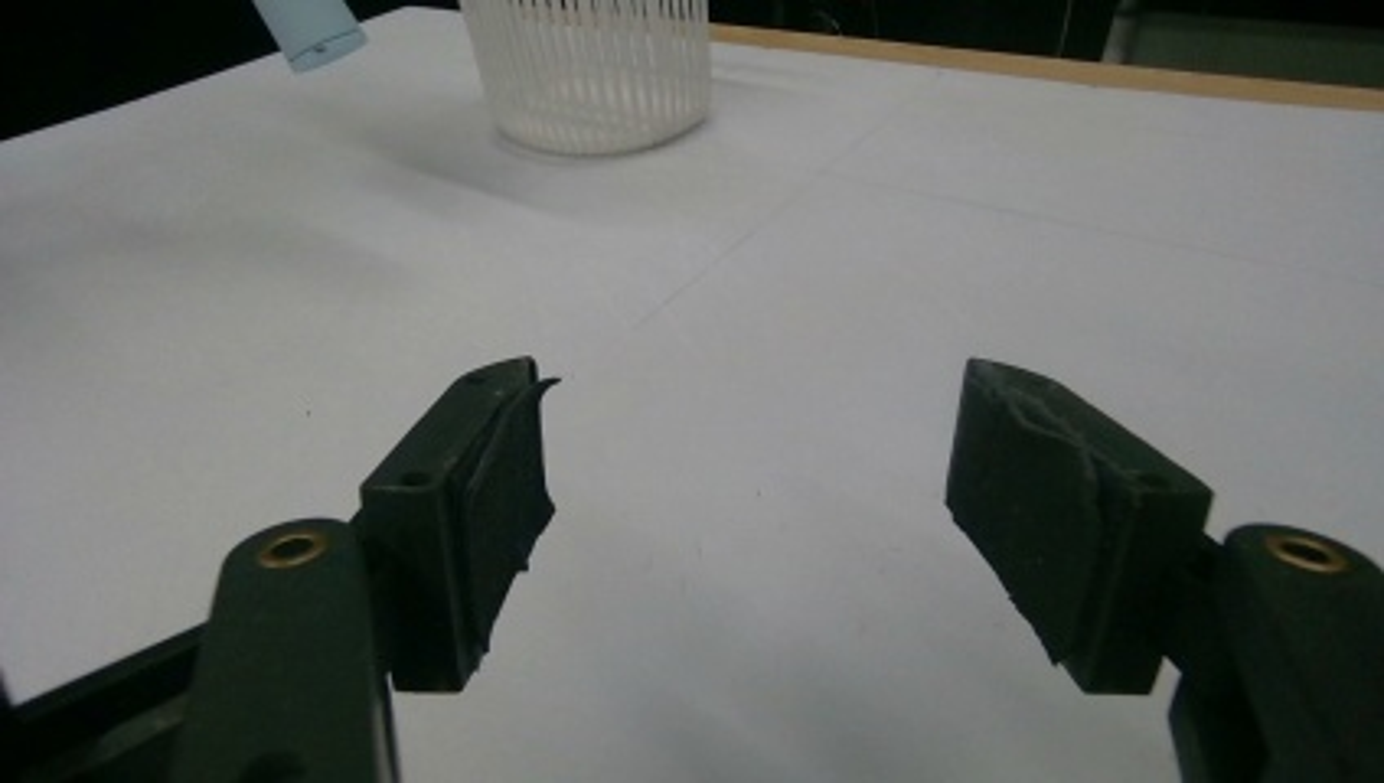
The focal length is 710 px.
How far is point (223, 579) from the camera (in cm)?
6.3
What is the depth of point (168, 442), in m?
0.225
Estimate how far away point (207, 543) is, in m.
0.193
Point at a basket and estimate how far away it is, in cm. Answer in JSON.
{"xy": [589, 76], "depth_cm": 32.4}
